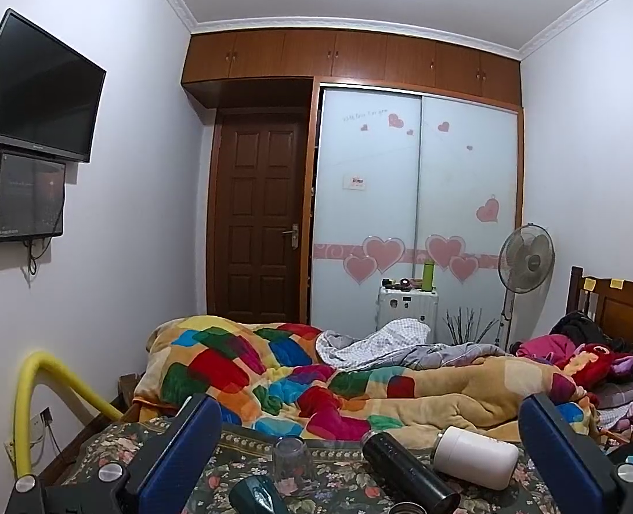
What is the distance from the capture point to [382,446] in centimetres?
51.0

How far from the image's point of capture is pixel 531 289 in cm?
188.1

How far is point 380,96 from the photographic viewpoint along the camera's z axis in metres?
2.315

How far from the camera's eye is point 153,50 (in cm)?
178.3

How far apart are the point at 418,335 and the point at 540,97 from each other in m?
1.955

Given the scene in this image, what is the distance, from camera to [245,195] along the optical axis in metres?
2.997

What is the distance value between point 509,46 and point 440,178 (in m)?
1.300

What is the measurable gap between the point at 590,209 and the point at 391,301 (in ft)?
4.218

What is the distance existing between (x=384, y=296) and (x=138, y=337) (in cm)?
154.0

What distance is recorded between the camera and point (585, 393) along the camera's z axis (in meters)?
0.820

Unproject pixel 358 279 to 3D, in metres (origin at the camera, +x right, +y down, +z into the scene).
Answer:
(0.286, 0.154, 2.404)

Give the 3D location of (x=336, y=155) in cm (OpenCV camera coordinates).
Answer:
(12.0, -68.9, 236.2)

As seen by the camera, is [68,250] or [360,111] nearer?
[68,250]

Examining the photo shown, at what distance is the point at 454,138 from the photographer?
2.294 meters

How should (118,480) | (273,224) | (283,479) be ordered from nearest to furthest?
1. (118,480)
2. (283,479)
3. (273,224)

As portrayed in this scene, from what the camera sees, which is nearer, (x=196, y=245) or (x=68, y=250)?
(x=68, y=250)

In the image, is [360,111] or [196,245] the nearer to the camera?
[360,111]

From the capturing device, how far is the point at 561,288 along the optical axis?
68.61 inches

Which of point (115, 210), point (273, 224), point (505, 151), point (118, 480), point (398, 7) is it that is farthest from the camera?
point (273, 224)

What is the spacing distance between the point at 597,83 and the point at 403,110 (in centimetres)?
132.7

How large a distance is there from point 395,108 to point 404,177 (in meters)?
0.509

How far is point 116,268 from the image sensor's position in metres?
1.748

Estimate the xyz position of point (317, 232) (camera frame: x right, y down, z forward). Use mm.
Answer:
(6, -166, 2401)
